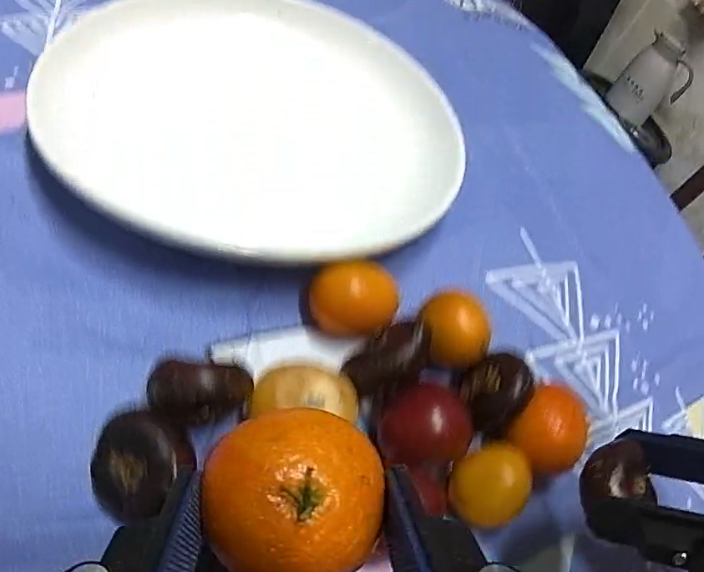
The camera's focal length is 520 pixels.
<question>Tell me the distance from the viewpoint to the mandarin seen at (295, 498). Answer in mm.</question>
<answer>94</answer>
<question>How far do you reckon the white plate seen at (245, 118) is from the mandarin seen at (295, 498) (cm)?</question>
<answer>25.1</answer>
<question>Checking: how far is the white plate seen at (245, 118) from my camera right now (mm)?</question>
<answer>293</answer>
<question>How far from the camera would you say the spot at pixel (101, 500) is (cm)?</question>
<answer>15.6</answer>
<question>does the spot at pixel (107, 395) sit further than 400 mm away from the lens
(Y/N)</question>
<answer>N</answer>
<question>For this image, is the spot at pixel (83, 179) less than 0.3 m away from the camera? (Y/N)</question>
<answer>Y</answer>
